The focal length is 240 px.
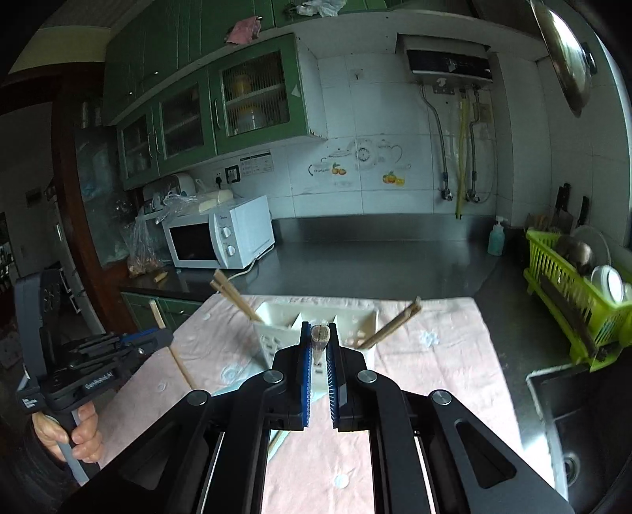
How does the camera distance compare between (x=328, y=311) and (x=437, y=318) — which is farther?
(x=437, y=318)

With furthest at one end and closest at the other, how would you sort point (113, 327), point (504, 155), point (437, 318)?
1. point (113, 327)
2. point (504, 155)
3. point (437, 318)

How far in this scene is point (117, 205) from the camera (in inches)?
43.36

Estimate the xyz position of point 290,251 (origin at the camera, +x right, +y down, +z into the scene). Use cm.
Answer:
(-10.8, -8.0, 109.4)

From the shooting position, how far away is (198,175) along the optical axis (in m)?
1.203

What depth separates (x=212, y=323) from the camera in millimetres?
618

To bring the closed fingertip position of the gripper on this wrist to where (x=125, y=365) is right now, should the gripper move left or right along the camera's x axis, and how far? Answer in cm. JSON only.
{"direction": "left", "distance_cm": 15.3}

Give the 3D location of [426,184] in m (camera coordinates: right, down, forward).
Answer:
(0.496, -0.377, 0.952)

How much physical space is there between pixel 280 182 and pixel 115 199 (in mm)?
1071

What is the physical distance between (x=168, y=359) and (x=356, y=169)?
3.294 feet

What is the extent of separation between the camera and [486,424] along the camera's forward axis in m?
0.254

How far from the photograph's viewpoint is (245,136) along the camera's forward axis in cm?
74.8

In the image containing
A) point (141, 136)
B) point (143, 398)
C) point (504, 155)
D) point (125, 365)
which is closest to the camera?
point (125, 365)

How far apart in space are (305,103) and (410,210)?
0.651m

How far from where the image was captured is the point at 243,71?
67.3cm

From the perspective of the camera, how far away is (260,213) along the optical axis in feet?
3.421

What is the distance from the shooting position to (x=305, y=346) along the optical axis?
10.1 cm

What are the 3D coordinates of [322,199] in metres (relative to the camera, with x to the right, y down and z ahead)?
(0.038, -0.327, 1.113)

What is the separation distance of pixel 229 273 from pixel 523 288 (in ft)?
3.578

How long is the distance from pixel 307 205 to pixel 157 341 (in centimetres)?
103.0

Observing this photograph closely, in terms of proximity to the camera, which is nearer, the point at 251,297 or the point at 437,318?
the point at 437,318

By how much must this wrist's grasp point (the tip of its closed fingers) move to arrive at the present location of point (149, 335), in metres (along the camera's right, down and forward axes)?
(-0.156, 0.025, 0.055)

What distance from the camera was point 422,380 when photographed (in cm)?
37.5

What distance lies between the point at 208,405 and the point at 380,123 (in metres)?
1.110

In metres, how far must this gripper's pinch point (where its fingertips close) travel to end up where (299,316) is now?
0.278

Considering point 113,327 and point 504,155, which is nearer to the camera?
point 504,155

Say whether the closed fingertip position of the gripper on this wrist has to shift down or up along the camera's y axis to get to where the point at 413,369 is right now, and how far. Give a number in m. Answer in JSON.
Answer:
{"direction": "down", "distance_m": 0.150}
